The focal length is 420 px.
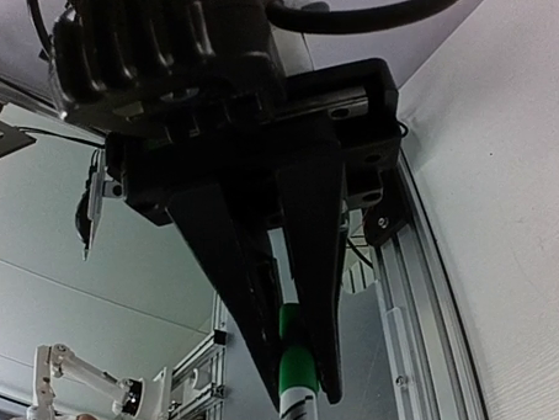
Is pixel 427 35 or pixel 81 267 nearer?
pixel 427 35

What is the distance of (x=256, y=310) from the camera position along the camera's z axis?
128mm

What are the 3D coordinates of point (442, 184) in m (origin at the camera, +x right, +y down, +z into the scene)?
(0.192, -0.032, 0.476)

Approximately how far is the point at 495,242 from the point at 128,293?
57.41 inches

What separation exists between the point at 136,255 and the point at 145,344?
62.3cm

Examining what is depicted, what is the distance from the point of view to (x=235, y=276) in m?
0.128

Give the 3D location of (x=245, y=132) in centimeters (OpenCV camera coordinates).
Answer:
(-1.1, -2.4, 13.2)

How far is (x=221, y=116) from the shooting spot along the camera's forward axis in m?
0.132

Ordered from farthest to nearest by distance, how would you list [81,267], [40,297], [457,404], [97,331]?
[97,331], [40,297], [81,267], [457,404]

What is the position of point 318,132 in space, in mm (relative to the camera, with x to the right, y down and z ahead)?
(12, -24, 128)

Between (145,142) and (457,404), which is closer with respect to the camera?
(145,142)

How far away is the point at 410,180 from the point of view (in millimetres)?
529

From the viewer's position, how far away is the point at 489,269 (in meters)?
0.372

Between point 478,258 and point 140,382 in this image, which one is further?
point 140,382

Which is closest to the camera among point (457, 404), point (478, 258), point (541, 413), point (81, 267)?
point (541, 413)

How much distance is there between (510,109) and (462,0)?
24.0 centimetres

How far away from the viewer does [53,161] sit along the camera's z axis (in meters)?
1.109

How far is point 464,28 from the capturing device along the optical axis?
0.550 meters

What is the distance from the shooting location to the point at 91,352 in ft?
6.224

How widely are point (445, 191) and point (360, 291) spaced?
0.164 m

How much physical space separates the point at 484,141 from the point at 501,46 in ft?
0.471

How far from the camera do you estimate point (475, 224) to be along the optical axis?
0.409 metres

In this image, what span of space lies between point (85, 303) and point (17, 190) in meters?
0.624
